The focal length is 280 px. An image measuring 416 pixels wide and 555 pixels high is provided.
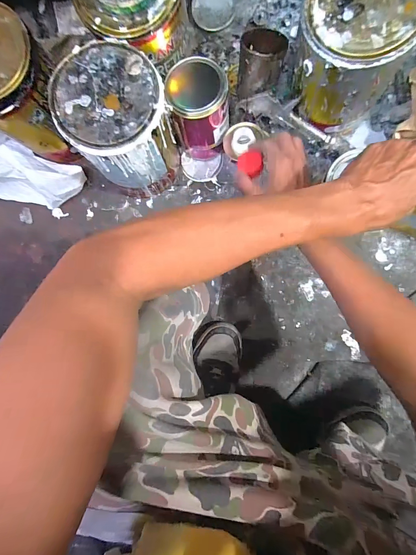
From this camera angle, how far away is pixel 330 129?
0.519 meters

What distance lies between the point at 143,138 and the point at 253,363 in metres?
0.468

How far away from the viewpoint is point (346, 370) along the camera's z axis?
57.5 cm

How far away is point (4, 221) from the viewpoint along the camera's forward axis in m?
0.625

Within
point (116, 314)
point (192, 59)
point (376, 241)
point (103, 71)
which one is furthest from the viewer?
point (376, 241)

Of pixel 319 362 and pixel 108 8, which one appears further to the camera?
pixel 319 362

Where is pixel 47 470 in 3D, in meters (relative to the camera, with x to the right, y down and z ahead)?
(-0.073, 0.088, 0.126)

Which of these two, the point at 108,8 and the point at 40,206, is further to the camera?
the point at 40,206

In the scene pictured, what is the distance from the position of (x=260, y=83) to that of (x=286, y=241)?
40.0 cm

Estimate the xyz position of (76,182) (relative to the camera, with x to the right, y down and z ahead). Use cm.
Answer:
(-28.6, -20.7, 60.1)

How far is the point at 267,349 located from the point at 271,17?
694mm

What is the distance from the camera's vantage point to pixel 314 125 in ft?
1.728

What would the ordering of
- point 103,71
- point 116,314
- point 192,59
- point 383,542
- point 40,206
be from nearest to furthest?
1. point 116,314
2. point 383,542
3. point 103,71
4. point 192,59
5. point 40,206

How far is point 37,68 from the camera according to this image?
0.421 metres

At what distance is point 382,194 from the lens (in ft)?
0.854

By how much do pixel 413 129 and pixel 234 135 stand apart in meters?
0.311

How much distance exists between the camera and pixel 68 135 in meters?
0.394

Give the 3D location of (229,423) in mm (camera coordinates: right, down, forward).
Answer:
(22, 156, 295)

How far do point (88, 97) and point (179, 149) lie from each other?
0.756ft

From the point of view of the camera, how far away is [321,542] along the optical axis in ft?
0.755

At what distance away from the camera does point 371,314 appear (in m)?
0.304

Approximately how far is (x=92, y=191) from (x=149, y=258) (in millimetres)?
515

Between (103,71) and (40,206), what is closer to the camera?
(103,71)
